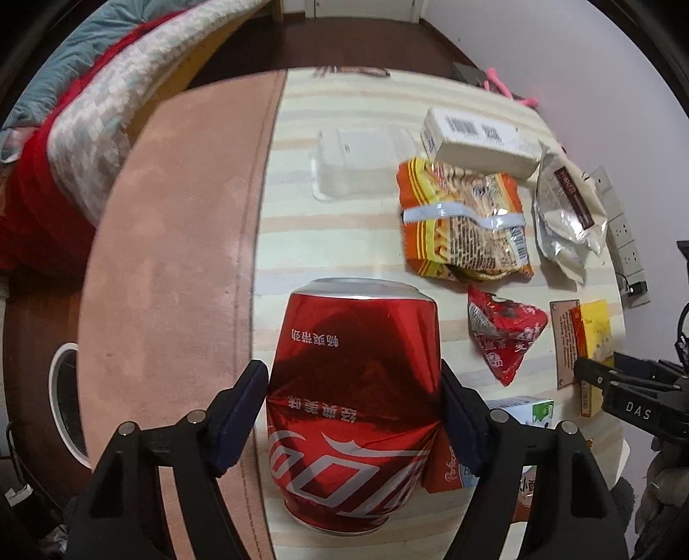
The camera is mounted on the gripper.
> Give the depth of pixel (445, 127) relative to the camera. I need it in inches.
6.6 inches
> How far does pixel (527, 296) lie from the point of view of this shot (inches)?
6.7 inches
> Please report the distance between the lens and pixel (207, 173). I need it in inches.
7.4 inches
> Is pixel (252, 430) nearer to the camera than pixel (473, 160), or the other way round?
Pixel (252, 430)
